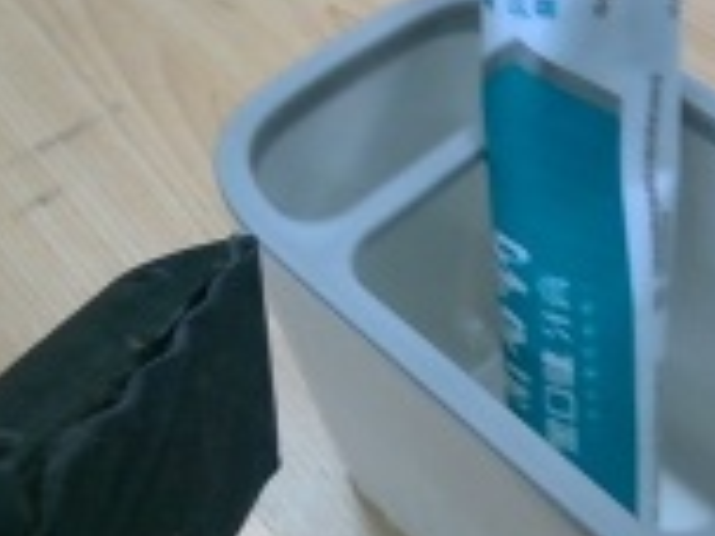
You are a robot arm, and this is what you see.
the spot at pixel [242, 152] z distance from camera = 18.2 centimeters
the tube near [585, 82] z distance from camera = 16.0 centimeters
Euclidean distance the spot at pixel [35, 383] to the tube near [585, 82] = 10.9 centimeters
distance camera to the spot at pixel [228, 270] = 8.9 centimeters
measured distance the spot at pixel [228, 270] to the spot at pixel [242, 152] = 9.6 centimeters
